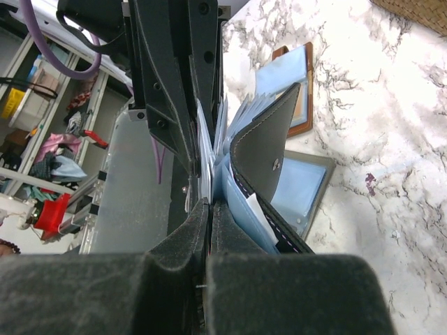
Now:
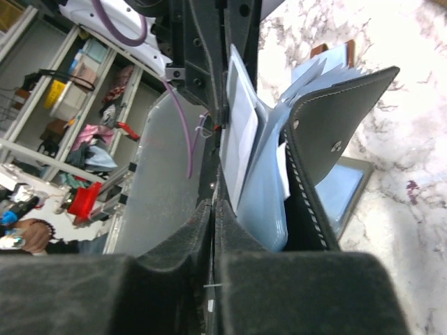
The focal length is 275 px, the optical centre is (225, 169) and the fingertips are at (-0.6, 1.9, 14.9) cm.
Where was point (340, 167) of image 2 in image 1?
[305, 164]
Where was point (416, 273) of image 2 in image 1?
[377, 260]
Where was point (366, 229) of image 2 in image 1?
[331, 222]
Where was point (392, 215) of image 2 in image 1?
[354, 207]
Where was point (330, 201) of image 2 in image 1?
[296, 198]
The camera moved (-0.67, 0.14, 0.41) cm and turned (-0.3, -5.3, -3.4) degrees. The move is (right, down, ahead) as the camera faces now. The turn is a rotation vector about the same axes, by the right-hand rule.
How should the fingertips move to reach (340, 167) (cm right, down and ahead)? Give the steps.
Match in image 1: (305, 164)
Lens distortion: small
Without the rotation = (305, 164) rotated by (0.3, 5.3, 3.4) degrees = (334, 168)
Disparity in x = 334 − 340 = -6 px, too small to triangulate
Depth ≈ 31.7 cm
Right of the camera = (x − centre x) × depth ÷ focal length = (340 − 225) × 31.7 ÷ 275 = 13.3 cm
Down from the camera = (y − centre y) × depth ÷ focal length = (167 − 169) × 31.7 ÷ 275 = -0.2 cm
From the fingertips = (right, down, depth) − fingertips = (13.3, -0.2, 31.7) − (-0.6, 1.9, 14.9) = (13.9, -2.1, 16.8) cm
If I closed now, would that point be between the fingertips? no
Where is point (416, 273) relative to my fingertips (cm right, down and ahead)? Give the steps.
Match in image 1: (377, 260)
Lens distortion: small, but the point shifts too little to triangulate reliably
Depth ≈ 23.0 cm
Right of the camera ≈ 16.2 cm
Down from the camera ≈ 8.9 cm
From the fingertips = (right, down, depth) − fingertips = (16.2, 8.9, 23.0) − (-0.6, 1.9, 14.9) = (16.8, 7.0, 8.1) cm
If I closed now, would that point be between the fingertips? no
